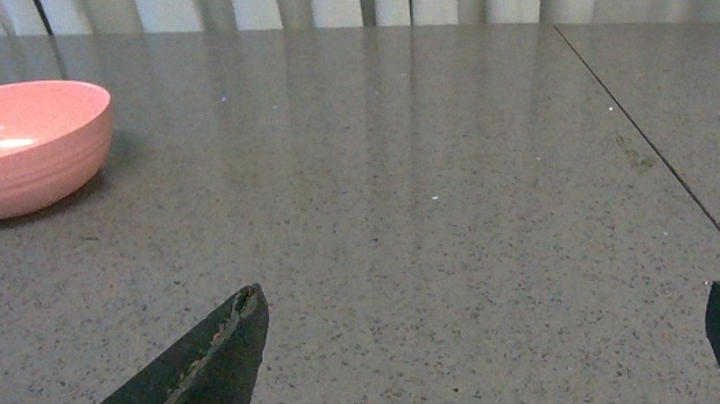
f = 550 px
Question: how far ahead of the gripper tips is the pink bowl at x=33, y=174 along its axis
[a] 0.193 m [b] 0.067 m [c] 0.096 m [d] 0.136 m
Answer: a

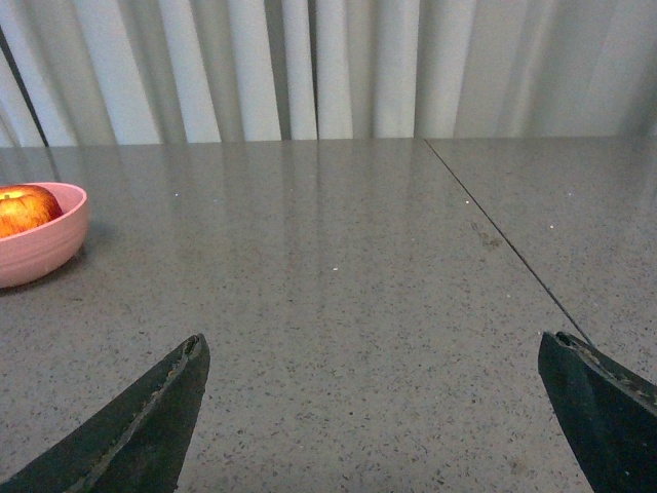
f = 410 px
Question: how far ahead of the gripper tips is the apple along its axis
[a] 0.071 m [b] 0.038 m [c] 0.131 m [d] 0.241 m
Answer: d

